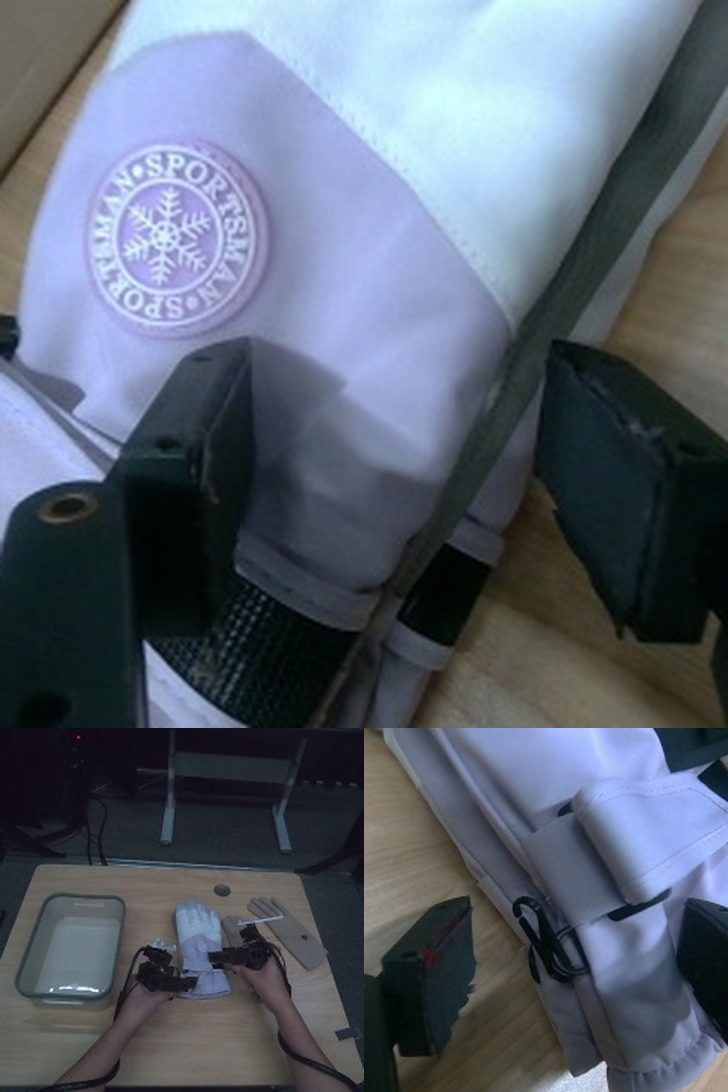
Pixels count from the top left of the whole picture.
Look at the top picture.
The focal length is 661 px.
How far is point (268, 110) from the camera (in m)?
0.102
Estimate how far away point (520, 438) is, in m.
0.102
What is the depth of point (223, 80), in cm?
10.4
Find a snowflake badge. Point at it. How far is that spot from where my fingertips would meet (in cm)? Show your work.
Where the fingertips would meet: at (384, 413), depth ~ 11.2 cm
Snowflake badge: at (177, 237), depth ~ 10.3 cm
Forward = object depth - fingertip depth = 10.3 - 11.2 = -0.9 cm
Right of the fingertips ~ -3.3 cm
Down from the fingertips ~ -2.8 cm
Distance = sqrt(forward**2 + right**2 + down**2) = sqrt((-0.9)**2 + (-3.3)**2 + (-2.8)**2) = 4.4 cm
